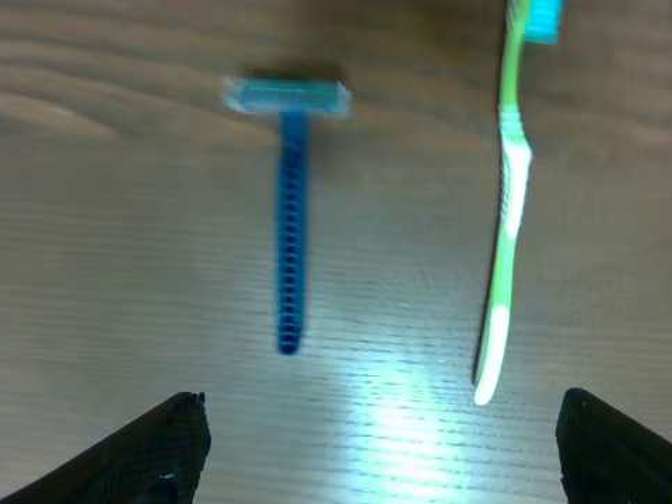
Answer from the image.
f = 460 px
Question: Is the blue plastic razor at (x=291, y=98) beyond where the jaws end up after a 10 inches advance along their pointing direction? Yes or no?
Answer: no

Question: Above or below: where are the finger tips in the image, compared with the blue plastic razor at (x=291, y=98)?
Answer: below

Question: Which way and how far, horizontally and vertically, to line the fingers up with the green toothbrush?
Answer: right 2.5 inches, up 2.8 inches

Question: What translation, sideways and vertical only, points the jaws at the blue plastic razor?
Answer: left 1.2 inches, up 1.9 inches

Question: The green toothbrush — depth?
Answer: 6.8 inches

